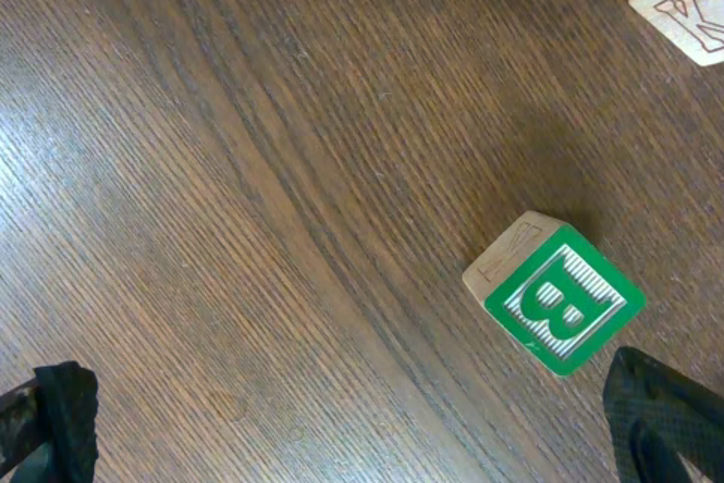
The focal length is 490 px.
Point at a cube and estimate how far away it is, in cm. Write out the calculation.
Pixel: (546, 283)
Edges: (499, 236), (605, 342)
Size in the image = √((605 - 499)² + (342 - 236)²) = 150 px
Actual size ≈ 5.0 cm
Depth = focal length · actual size / size in the image = 490 · 5.0 / 150 = 16.3 cm
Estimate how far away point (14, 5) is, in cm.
18.5
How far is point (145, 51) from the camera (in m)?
0.183
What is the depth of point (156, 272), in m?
0.194
